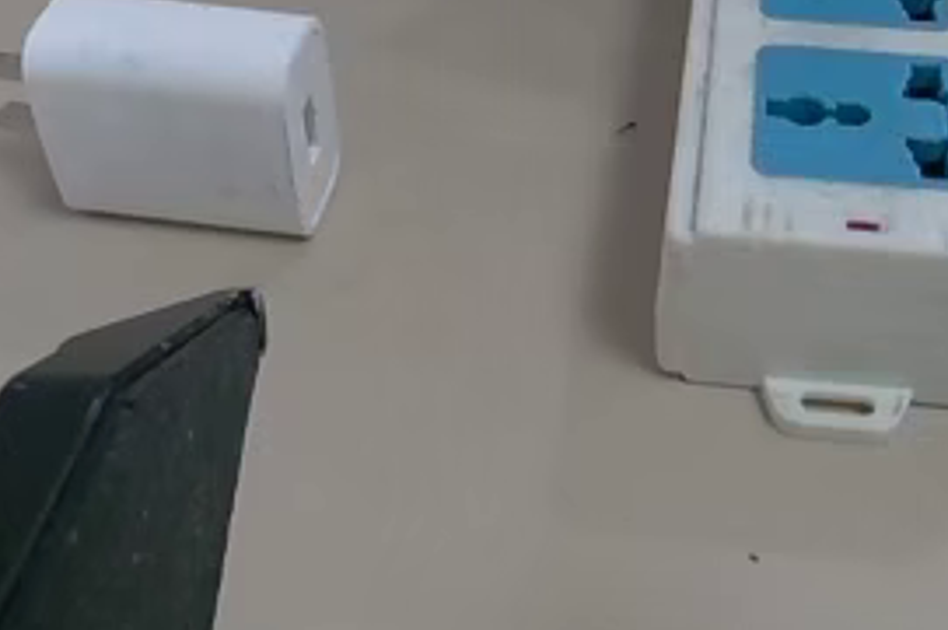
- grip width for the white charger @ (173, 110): 3.6 centimetres.
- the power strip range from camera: 19.7 centimetres.
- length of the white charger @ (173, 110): 5.2 centimetres.
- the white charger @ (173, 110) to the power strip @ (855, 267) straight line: 11.2 centimetres.
